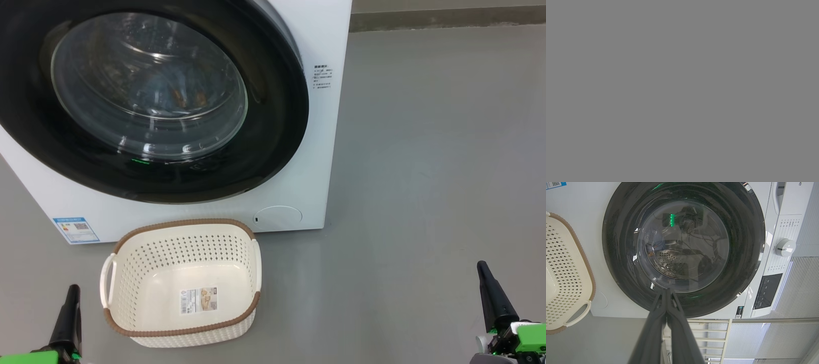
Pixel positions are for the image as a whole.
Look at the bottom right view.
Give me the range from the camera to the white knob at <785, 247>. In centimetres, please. 32.0
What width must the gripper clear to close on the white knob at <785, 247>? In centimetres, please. 4.7
